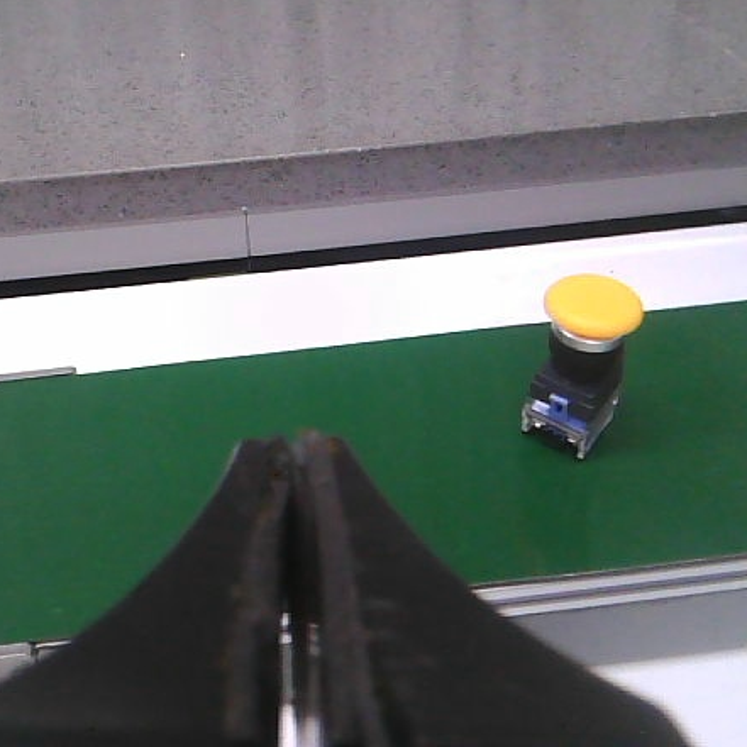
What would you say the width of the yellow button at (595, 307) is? The true width of the yellow button at (595, 307) is 1.4 inches.
